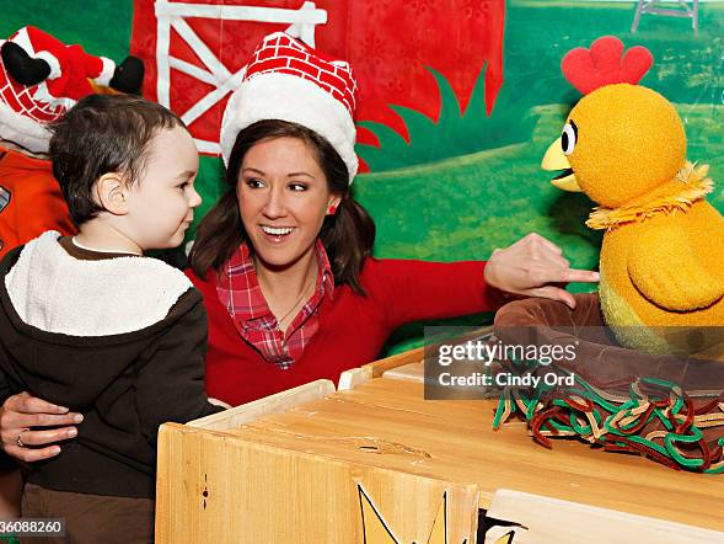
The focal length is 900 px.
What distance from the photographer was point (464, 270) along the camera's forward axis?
54.1 inches

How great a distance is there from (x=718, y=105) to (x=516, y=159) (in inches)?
11.8

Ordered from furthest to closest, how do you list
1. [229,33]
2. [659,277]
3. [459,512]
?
[229,33]
[659,277]
[459,512]

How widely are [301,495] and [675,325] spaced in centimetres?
41

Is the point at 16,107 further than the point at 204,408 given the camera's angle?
Yes

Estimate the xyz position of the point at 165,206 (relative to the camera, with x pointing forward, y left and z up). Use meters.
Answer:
(1.07, 0.24, 0.08)

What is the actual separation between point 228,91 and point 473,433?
0.93m

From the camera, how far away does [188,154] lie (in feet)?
3.58

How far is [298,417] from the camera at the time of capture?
921 millimetres

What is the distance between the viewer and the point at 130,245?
1.08m

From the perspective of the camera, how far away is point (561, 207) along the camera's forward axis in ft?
4.50

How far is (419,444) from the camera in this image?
86 centimetres

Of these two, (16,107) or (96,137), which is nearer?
(96,137)

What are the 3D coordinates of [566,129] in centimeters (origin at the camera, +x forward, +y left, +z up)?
(98, -22, 15)

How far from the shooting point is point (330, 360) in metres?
1.40

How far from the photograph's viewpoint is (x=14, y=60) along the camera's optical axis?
154 cm

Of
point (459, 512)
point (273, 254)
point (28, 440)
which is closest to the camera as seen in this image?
point (459, 512)

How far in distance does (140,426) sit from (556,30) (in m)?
0.83

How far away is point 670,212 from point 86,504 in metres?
0.72

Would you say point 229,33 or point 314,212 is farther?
point 229,33

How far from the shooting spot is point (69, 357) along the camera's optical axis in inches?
38.7

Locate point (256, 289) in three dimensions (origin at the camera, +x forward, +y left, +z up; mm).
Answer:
(1399, 165, -28)

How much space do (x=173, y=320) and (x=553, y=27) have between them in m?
0.74
